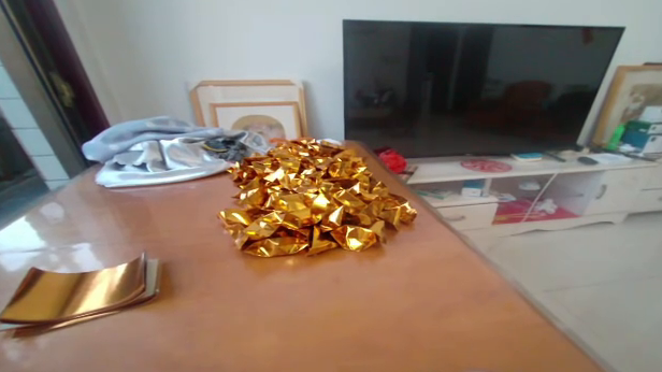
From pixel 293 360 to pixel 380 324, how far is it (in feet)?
0.340

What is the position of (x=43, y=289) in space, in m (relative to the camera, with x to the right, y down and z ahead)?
(-0.341, 0.167, 0.424)

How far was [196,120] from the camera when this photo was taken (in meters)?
1.668

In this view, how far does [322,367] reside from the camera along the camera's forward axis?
31.3 cm

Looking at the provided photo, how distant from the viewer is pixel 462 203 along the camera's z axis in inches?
64.16

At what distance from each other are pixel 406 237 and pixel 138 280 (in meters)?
0.395

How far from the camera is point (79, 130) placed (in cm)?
136.3

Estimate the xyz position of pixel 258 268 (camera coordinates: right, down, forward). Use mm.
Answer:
(-105, 164, 506)

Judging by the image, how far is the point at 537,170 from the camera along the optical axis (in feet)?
5.276

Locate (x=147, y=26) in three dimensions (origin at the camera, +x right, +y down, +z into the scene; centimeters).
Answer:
(-75.8, -87.4, 156.7)

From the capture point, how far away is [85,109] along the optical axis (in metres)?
1.345

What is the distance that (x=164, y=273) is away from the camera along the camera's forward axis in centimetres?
48.1

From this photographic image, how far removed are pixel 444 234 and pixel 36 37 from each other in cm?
145.2

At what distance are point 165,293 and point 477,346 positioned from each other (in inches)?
14.87

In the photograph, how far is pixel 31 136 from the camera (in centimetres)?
144.5

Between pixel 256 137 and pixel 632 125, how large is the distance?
2.054 meters

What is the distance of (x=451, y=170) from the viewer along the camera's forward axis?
5.369 ft
